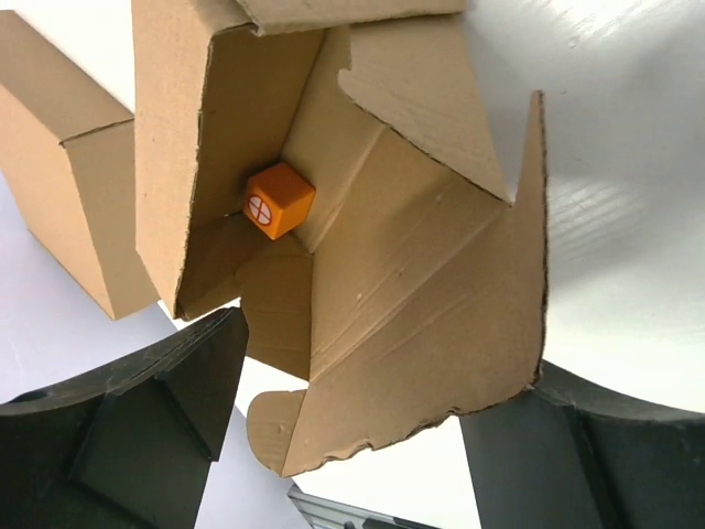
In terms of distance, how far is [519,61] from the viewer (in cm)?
15.9

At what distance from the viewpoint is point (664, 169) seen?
146mm

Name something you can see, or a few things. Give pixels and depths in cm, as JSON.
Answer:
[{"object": "small orange cube", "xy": [278, 201], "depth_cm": 23.8}]

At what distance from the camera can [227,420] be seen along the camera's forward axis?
13.3 cm

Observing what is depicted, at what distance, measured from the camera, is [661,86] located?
5.33 inches

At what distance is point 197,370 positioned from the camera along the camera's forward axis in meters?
0.109

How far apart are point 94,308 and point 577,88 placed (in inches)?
23.33

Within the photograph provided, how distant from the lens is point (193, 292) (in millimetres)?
247

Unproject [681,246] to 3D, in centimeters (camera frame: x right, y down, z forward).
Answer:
(12.0, -0.7, 15.5)

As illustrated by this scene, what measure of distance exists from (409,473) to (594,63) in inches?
14.46

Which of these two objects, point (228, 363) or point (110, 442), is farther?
point (228, 363)

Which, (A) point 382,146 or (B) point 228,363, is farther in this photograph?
(A) point 382,146

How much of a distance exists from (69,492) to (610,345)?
0.206 m

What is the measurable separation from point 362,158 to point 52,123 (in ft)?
0.807

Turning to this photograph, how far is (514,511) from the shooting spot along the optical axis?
84 mm

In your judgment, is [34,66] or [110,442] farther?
[34,66]

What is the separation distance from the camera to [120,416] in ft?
0.246

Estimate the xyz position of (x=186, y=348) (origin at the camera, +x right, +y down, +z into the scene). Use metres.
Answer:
(-0.040, 0.020, 0.104)
